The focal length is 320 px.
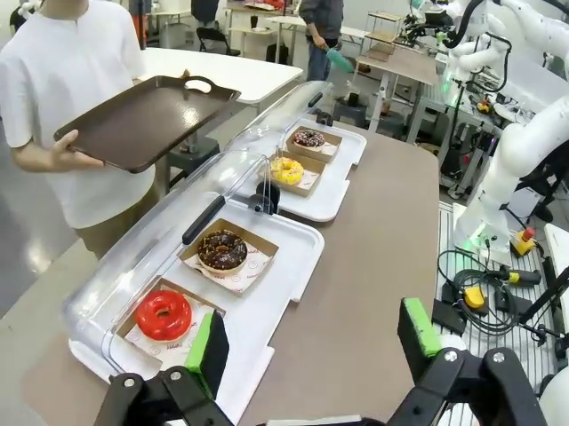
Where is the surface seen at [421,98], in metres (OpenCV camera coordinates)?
(0.962, -0.834, 2.003)

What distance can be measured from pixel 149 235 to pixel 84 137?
32.7 cm

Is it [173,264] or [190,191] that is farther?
[173,264]

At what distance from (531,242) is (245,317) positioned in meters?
0.989

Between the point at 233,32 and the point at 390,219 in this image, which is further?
the point at 233,32

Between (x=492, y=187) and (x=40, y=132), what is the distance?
117.0 cm

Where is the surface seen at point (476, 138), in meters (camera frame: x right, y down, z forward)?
(1.534, -0.635, 2.203)

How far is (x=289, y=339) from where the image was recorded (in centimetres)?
50.4

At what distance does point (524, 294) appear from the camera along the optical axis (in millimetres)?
784

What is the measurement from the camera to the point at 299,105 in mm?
701

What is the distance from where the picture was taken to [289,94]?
2.570 ft

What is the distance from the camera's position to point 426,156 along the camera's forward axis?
1016 millimetres

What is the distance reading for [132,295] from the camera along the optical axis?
1.106ft

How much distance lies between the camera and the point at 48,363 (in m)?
0.396

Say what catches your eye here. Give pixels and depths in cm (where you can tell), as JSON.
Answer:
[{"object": "person", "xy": [75, 113], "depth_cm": 56.3}, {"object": "dark tray", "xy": [147, 120]}]

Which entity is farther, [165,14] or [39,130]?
[165,14]

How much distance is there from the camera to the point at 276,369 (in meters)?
0.462

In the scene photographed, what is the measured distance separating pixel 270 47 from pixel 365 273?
3498 mm
